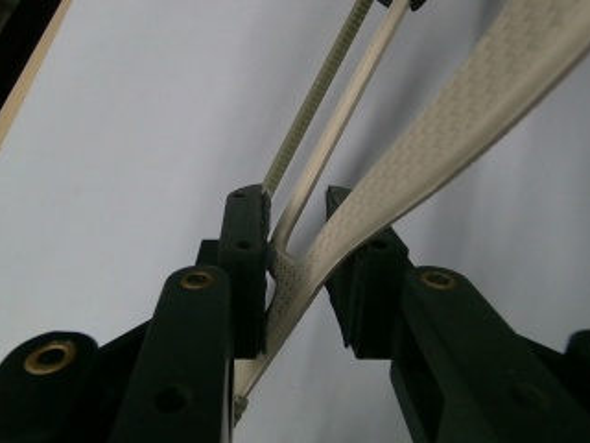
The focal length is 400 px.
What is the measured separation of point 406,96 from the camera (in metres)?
0.184

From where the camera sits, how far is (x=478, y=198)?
0.505ft

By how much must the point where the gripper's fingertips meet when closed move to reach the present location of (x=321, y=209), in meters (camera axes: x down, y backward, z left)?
(-0.001, -0.072, -0.014)

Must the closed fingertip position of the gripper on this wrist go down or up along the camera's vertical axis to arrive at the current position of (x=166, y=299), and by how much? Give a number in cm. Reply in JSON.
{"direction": "down", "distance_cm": 1.8}

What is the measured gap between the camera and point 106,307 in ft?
0.698

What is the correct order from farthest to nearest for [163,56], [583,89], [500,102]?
[163,56] > [583,89] > [500,102]

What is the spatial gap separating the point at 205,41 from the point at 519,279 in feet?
0.761

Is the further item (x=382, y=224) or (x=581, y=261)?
(x=581, y=261)

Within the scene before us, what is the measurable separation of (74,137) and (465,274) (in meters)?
0.284

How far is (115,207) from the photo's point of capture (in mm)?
242

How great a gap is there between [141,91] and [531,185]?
24.6cm

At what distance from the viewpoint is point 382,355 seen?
0.086 m

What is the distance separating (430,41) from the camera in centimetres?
18.9

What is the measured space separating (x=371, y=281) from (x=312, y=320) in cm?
8.7

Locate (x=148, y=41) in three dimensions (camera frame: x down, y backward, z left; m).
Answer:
(-0.137, -0.298, 0.112)

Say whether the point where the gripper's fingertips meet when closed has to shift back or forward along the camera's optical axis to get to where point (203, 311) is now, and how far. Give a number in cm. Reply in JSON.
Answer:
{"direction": "back", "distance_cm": 4.1}

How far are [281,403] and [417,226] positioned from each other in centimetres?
8.7

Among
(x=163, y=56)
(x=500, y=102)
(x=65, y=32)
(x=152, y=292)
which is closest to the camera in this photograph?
(x=500, y=102)

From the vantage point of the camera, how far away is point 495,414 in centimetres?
5.0

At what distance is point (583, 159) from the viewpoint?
14.4 cm

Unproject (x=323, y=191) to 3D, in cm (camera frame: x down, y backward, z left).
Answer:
(-1.4, -18.3, -1.3)

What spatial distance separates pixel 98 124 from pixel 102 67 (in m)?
0.062

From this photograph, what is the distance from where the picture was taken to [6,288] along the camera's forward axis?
10.20 inches

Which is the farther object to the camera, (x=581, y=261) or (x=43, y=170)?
(x=43, y=170)

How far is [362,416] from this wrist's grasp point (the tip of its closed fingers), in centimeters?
8.4

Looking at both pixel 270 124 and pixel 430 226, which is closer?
pixel 430 226

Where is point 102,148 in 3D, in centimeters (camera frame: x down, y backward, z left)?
(-5.1, -27.1, 13.5)
